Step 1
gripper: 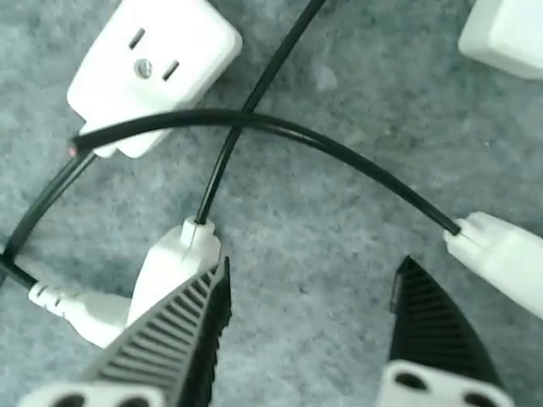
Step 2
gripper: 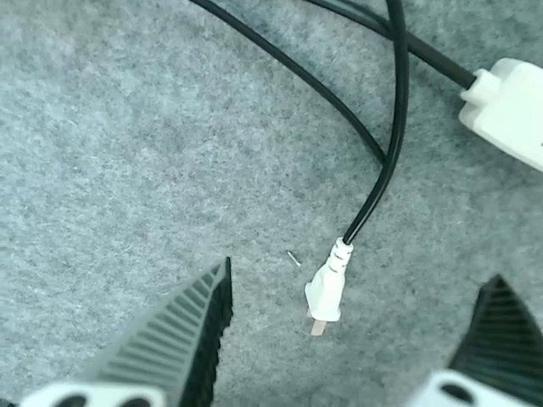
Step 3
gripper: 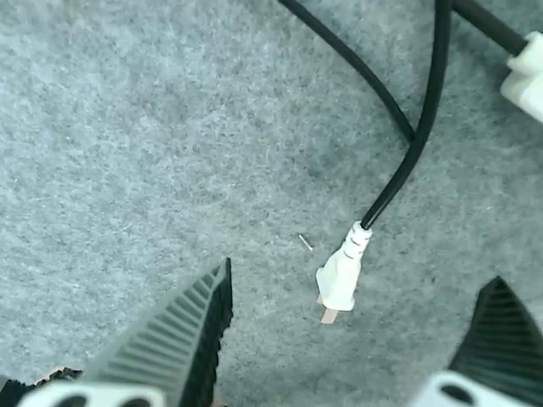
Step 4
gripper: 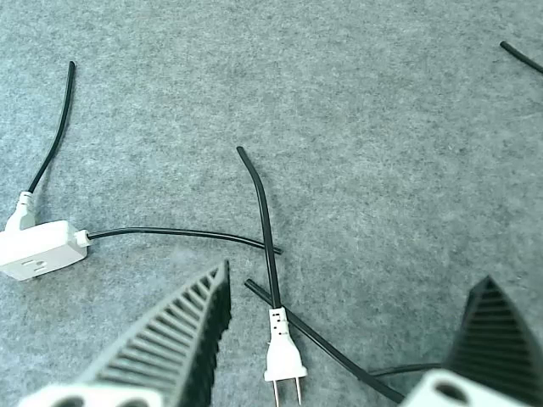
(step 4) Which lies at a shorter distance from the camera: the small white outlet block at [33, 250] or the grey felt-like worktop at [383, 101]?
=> small white outlet block
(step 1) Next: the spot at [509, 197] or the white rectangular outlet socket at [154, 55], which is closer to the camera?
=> white rectangular outlet socket at [154, 55]
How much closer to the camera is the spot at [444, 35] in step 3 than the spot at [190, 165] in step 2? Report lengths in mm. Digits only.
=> 45
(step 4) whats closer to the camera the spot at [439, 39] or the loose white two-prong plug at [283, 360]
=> loose white two-prong plug at [283, 360]
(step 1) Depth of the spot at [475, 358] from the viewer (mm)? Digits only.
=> 77
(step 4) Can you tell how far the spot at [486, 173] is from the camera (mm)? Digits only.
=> 263
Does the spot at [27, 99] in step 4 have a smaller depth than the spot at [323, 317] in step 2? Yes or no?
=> No
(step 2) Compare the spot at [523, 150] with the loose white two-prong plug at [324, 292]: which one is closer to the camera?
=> spot at [523, 150]
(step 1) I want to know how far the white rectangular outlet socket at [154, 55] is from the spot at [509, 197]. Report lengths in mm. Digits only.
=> 133
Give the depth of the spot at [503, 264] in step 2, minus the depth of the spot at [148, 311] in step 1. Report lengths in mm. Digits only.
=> 101
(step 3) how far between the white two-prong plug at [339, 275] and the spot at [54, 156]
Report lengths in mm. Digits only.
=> 127
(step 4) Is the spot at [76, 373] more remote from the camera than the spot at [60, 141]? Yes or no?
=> No
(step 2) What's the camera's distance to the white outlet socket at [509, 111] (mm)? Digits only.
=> 137
